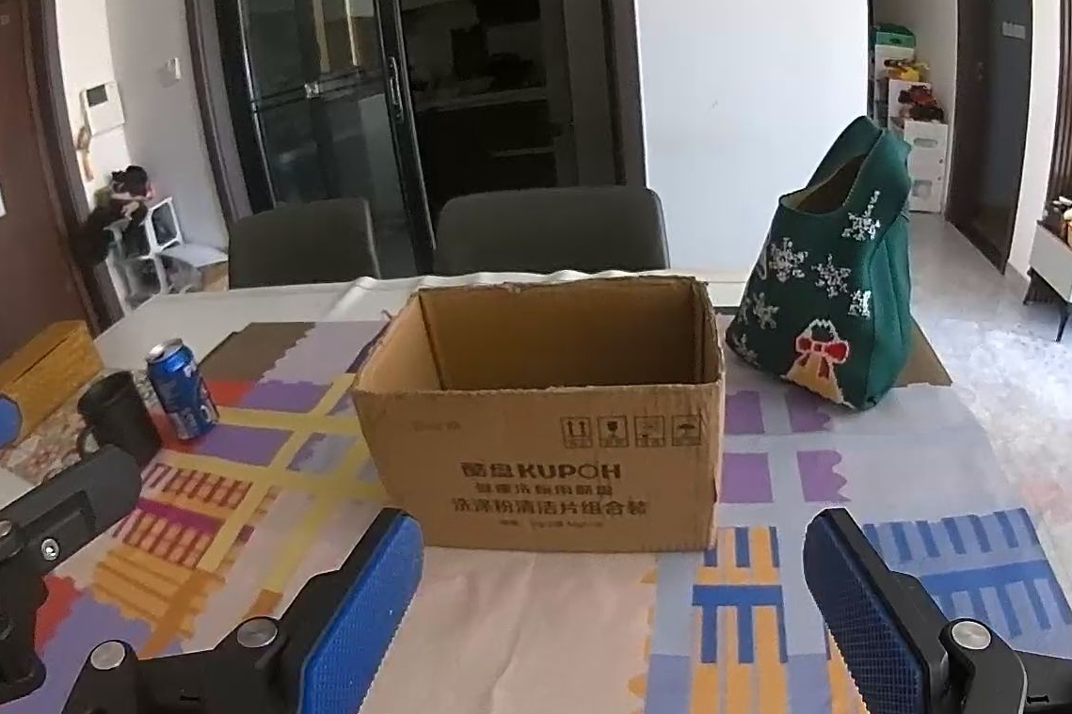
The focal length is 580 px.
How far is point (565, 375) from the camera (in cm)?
48.4
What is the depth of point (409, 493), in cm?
37.3
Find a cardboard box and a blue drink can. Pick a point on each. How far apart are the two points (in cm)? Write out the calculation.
Cardboard box: at (545, 416), depth ≈ 32.9 cm
Blue drink can: at (173, 372), depth ≈ 49.5 cm
Difference in the image plane ≈ 43.7 cm
Depth difference = 49.5 - 32.9 = 16.6 cm
Distance = √(difference in the image plane² + depth difference²) = √(43.7² + 16.6²) = 46.7 cm
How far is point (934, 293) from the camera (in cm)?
230.0
